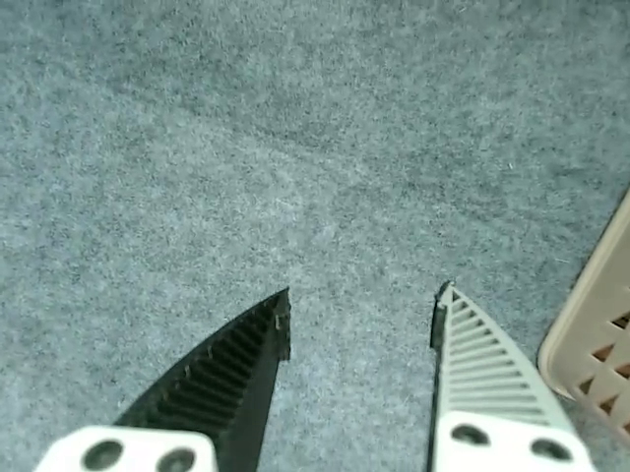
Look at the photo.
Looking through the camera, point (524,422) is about 0.079 m away.
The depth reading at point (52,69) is 0.204 m.
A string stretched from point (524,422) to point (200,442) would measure 0.056 m.
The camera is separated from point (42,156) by 0.210 m.
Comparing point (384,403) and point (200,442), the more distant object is point (384,403).
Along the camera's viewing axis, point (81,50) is 0.202 m out.
